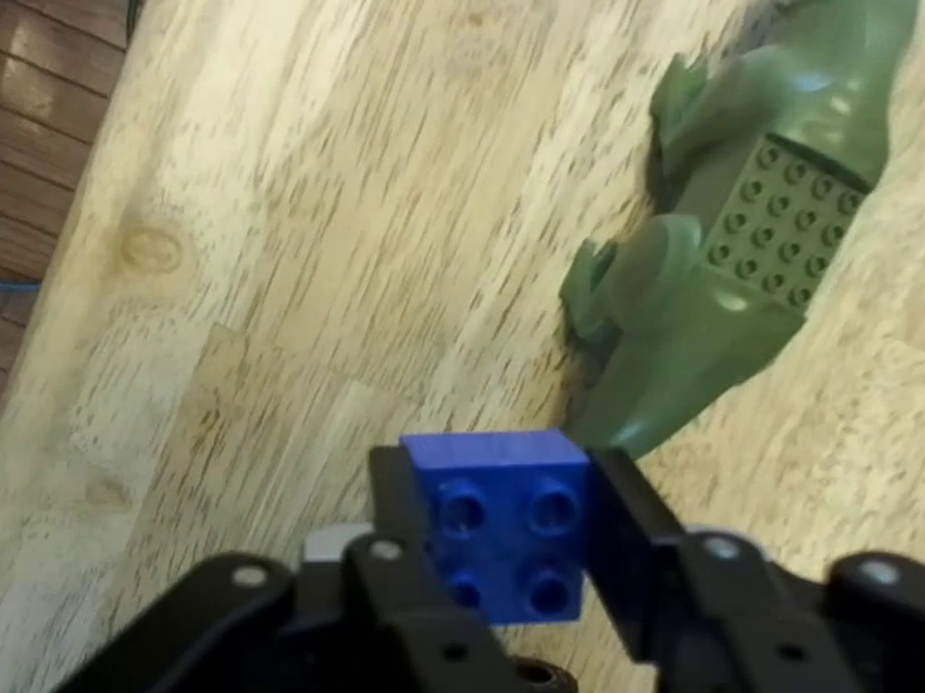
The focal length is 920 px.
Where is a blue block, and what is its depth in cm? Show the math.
Position in the image: (505, 481)
Opposite edges: (495, 433), (502, 623)
Apparent size = sqrt((502 - 495)^2 + (623 - 433)^2) = 190 px
True size ≈ 3.5 cm
Distance = focal length * true size / apparent size = 920 * 3.5 / 190 = 16.9 cm
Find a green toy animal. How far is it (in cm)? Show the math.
Position in the image: (689, 298)
Opposite edges: (657, 149), (842, 238)
Apparent size = sqrt((842 - 657)^2 + (238 - 149)^2) = 205 px
True size ≈ 5.2 cm
Distance = focal length * true size / apparent size = 920 * 5.2 / 205 = 23.3 cm
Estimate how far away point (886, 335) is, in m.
0.287
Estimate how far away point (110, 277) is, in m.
0.247
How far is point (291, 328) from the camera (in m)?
0.256
